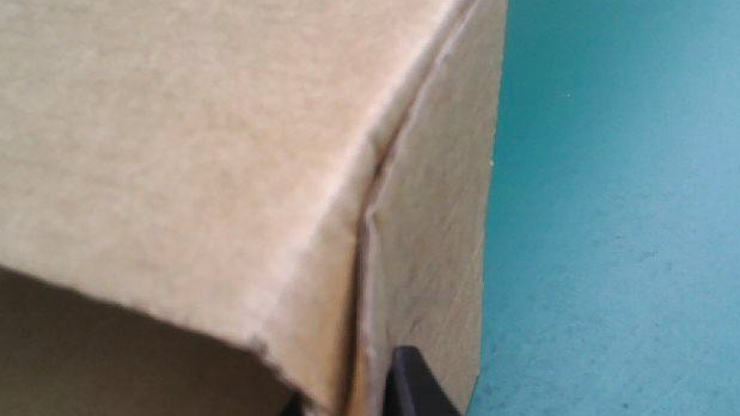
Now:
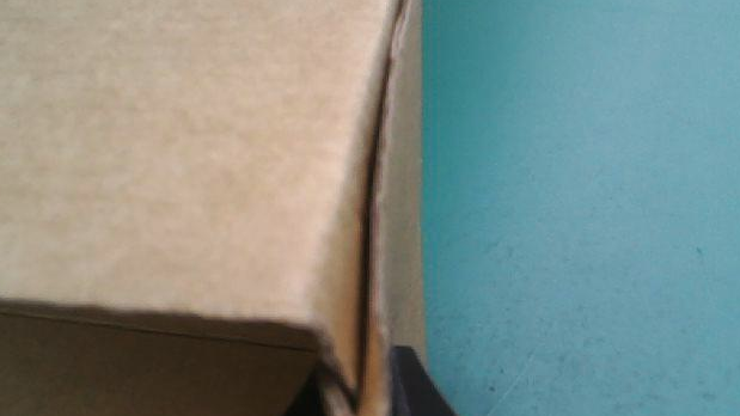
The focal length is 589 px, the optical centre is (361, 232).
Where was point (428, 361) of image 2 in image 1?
[556, 358]
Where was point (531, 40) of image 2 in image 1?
[723, 59]
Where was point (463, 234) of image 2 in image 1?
[617, 236]
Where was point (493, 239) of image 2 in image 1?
[651, 249]
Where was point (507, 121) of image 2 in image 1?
[685, 133]
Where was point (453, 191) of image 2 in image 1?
[612, 191]
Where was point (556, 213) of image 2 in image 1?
[731, 238]
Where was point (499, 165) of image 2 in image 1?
[669, 175]
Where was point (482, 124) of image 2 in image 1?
[655, 131]
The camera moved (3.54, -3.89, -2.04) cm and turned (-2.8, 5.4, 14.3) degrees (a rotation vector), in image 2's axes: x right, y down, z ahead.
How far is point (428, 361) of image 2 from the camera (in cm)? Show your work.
Match in image 1: (556, 358)
Lens distortion: small
Without the rotation = (556, 358) rotated by (2.8, -5.4, -14.3) degrees = (516, 282)
Disparity in x = 516 - 428 = 88 px
Pixels from centre = 516 - 361 = 155 px
Depth = (focal length × move right - pixels from centre × move ahead) / disparity = (589 × 3.54 - 155 × (-2.04)) / 88 = (2085.06 - (-316.2)) / 88 = 2401.26 / 88 = 27.3 cm
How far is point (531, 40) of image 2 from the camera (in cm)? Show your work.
Match in image 1: (723, 59)
Lens distortion: small
Without the rotation = (723, 59) rotated by (2.8, -5.4, -14.3) degrees = (602, -39)
Disparity in y = -39 - 40 = -79 px
Pixels from centre = -39 - 232 = -271 px
Depth = (focal length × move down - pixels from centre × move ahead) / disparity = (589 × (-3.89) - (-271) × (-2.04)) / (-79) = (-2291.21 - 552.84) / (-79) = -2844.05 / (-79) = 36.0 cm
